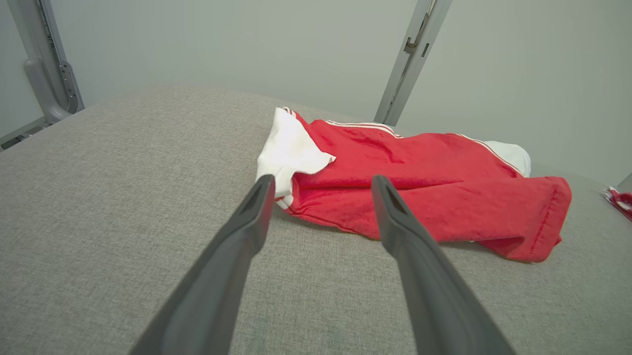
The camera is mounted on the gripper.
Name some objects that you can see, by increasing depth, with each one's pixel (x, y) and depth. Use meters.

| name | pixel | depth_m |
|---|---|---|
| red cloth | [454, 185] | 0.247 |
| grey metal frame | [428, 17] | 0.609 |

